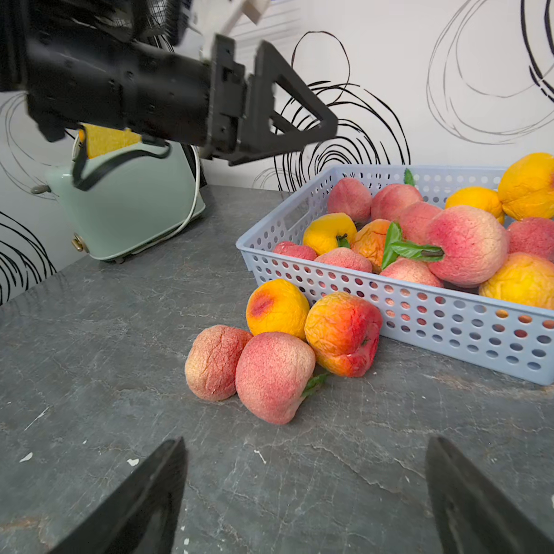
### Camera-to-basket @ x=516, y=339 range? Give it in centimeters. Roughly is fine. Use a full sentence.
The depth at the basket @ x=516, y=339 is 24 cm.

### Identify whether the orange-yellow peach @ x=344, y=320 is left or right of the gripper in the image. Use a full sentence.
Measured against the claw, the orange-yellow peach @ x=344, y=320 lies right.

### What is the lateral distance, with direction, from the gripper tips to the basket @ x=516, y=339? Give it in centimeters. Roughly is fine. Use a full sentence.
Seen from the wrist camera, the basket @ x=516, y=339 is offset from the fingertips by 16 cm to the right.

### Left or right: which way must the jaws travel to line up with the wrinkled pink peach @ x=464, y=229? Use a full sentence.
The wrinkled pink peach @ x=464, y=229 lies to the gripper's right.

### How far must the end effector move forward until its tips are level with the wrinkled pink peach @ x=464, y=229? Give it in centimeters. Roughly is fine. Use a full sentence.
The approach depth from the fingertips to the wrinkled pink peach @ x=464, y=229 is about 19 cm.

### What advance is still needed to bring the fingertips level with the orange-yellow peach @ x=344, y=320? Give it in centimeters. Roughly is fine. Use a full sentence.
Counting only the direction the gripper points, the orange-yellow peach @ x=344, y=320 is ahead of the jaw tips by 16 cm.

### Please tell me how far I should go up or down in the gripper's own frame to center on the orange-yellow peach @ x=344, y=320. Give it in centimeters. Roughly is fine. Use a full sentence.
In gripper coordinates, the vertical correction needed to align with the orange-yellow peach @ x=344, y=320 is 6 cm down.

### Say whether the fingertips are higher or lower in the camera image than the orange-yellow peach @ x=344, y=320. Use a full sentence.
The fingertips are lower in the camera image.

